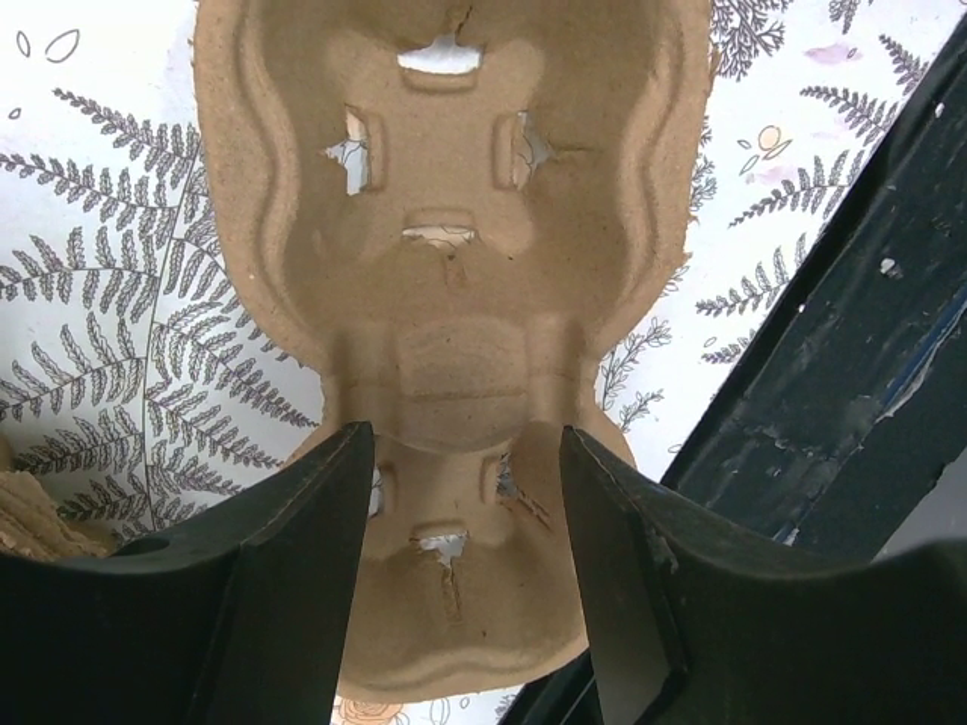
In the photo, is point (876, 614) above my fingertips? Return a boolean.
False
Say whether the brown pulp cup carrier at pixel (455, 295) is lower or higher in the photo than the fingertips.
Higher
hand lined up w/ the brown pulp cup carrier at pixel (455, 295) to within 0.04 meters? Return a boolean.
True
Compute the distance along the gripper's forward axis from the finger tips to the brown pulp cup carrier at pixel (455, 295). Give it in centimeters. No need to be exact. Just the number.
3
